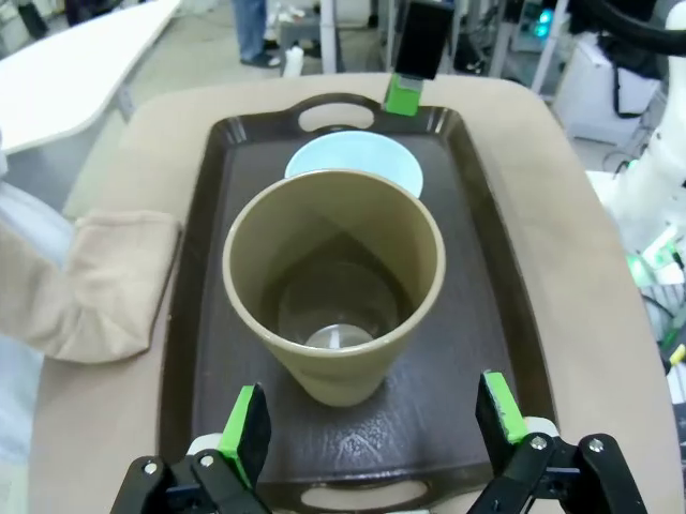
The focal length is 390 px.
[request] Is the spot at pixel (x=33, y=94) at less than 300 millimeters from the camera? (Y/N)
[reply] N.
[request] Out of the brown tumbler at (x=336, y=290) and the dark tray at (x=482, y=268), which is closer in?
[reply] The brown tumbler.
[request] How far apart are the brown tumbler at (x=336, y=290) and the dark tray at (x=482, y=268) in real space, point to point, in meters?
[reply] 0.16 meters.
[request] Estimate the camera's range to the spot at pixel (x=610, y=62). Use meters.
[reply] 1.37 meters.
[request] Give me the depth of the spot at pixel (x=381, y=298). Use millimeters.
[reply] 240 millimeters.
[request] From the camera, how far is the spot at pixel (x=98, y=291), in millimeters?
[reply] 326 millimeters.
